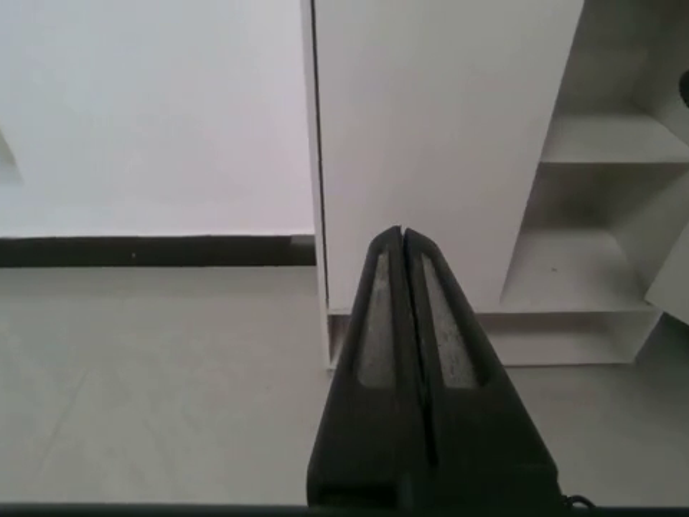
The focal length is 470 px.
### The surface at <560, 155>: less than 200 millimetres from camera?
no

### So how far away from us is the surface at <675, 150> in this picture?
544 millimetres

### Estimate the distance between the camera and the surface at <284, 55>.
649 millimetres

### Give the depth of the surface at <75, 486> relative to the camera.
571 millimetres

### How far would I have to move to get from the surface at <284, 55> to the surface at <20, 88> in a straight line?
378 millimetres

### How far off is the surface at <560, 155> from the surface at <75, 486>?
705 millimetres

